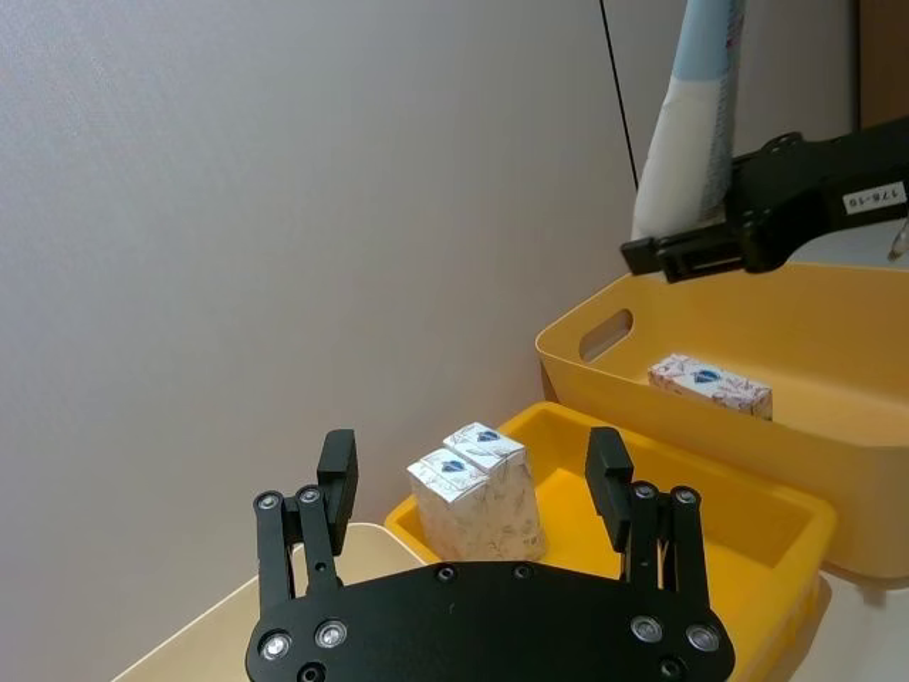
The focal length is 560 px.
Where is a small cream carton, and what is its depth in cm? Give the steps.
Position in the image: (683, 375)
Edges: (653, 366), (771, 401)
Size in the image = sqrt((771 - 653)^2 + (401 - 366)^2) = 123 px
True size ≈ 9.8 cm
Depth = focal length * true size / size in the image = 560 * 9.8 / 123 = 44.6 cm
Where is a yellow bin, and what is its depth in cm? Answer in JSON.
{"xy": [769, 532], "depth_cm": 34.6}
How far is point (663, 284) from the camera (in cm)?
57.5
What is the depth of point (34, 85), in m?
0.282
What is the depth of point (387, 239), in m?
0.410
